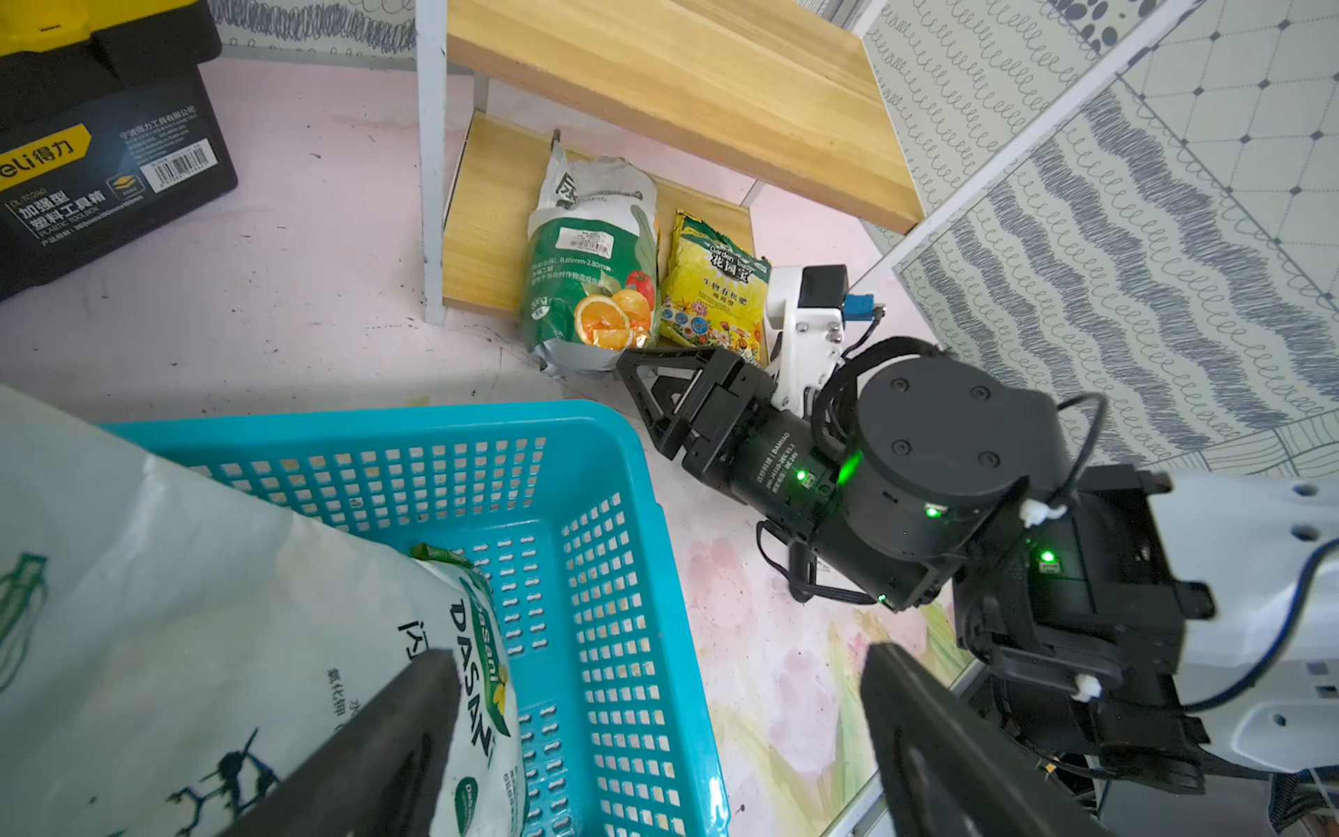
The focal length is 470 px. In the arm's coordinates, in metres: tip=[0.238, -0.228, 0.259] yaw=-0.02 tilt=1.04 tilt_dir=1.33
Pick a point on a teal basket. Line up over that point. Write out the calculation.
Teal basket: pixel (518, 483)
Going straight down, the gripper lands at: (524, 694)
Gap right in the image: about -0.025 m
Gap up in the image: about 0.108 m
Image right, in the arm's axes = (cos(yaw), sin(yaw)) = (cos(-0.02), sin(-0.02)) = (1.000, -0.020)
Image up, in the arm's axes = (-sin(yaw), cos(yaw)) = (0.020, 1.000)
Move = gap right * image right + gap up * image up = -0.025 * (1.000, -0.020) + 0.108 * (0.020, 1.000) = (-0.023, 0.108) m
New position = tip + move = (0.238, -0.228) + (-0.023, 0.108) = (0.215, -0.120) m
Distance to move = sqrt((-0.023)^2 + 0.108^2) = 0.110 m
Lined up before moving (within 0.02 m)? 0.110 >= 0.02, so no
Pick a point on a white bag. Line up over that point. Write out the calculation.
White bag: pixel (206, 626)
Going straight down, the gripper lands at: (524, 694)
Gap right in the image: about -0.102 m
Gap up in the image: about 0.011 m
Image right, in the arm's axes = (cos(yaw), sin(yaw)) = (cos(-0.02), sin(-0.02)) = (1.000, -0.020)
Image up, in the arm's axes = (-sin(yaw), cos(yaw)) = (0.020, 1.000)
Move = gap right * image right + gap up * image up = -0.102 * (1.000, -0.020) + 0.011 * (0.020, 1.000) = (-0.102, 0.013) m
New position = tip + move = (0.238, -0.228) + (-0.102, 0.013) = (0.136, -0.215) m
Distance to move = sqrt((-0.102)^2 + 0.013^2) = 0.103 m
Lined up before moving (within 0.02 m)? 0.103 >= 0.02, so no
